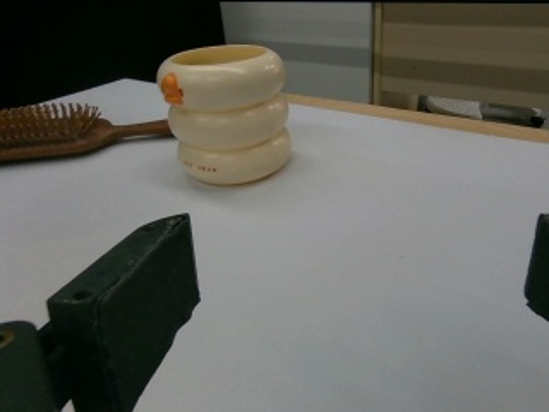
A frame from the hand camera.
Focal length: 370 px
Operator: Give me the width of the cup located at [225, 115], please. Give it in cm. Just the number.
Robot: 10.0
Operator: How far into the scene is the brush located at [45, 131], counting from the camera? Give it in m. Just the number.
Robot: 0.383
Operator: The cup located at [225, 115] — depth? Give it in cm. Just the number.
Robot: 28.7
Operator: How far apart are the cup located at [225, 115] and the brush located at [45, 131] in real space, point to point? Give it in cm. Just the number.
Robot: 23.4
